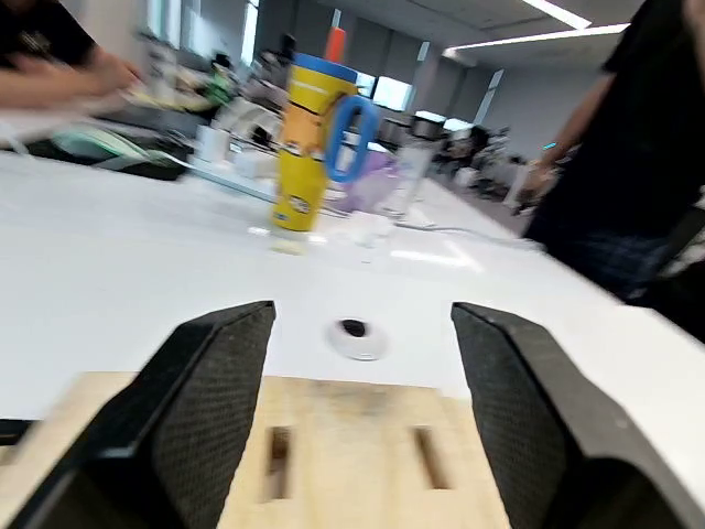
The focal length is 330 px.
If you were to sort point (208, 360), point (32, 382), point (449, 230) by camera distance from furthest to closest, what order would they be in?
point (449, 230), point (32, 382), point (208, 360)

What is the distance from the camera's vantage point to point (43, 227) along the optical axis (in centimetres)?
30.7

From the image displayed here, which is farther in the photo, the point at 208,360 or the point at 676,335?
the point at 676,335

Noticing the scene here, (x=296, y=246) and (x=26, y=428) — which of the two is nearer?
(x=26, y=428)

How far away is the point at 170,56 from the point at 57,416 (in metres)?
1.367

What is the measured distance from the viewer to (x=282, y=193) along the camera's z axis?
0.451 meters

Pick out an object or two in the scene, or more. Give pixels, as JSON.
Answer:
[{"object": "round grey cable port", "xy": [355, 336]}]

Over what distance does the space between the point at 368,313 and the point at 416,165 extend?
40.9 cm

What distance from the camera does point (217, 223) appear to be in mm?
423

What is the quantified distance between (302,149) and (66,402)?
353mm

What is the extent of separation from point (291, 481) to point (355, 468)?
3.1cm

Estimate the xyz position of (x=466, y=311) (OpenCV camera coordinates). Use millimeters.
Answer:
(29, 6, 90)

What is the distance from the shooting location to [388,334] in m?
0.309

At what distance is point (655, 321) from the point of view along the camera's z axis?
61.0 cm

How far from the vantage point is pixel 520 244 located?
834 millimetres

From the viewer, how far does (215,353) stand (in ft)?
0.217

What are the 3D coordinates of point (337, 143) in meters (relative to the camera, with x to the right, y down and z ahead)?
(-0.027, -0.179, 0.413)

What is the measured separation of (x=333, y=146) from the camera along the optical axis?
0.414m
